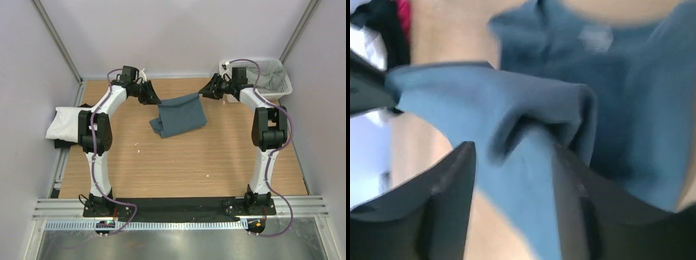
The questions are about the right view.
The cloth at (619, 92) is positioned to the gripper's right.
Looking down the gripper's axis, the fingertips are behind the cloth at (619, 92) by 84 millimeters.
